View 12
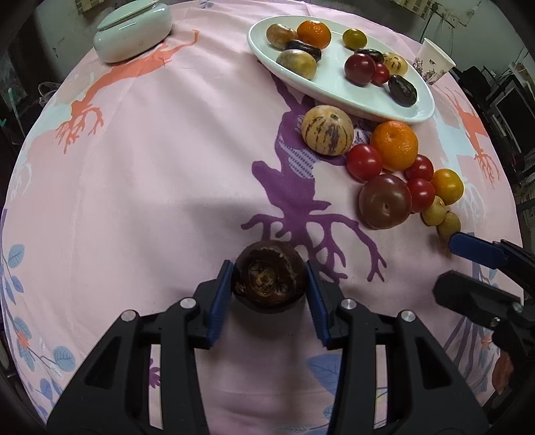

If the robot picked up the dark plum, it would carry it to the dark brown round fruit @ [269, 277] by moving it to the left in the frame.
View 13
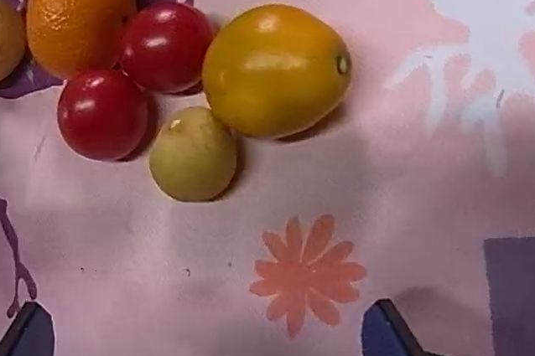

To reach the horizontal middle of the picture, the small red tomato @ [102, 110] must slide right.
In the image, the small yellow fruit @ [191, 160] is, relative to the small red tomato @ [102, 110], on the right.
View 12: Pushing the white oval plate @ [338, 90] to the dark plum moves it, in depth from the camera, closer
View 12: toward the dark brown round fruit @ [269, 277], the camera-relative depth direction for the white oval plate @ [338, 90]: closer
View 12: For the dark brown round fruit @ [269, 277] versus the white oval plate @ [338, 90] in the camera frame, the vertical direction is down.
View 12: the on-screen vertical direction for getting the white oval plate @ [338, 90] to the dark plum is down
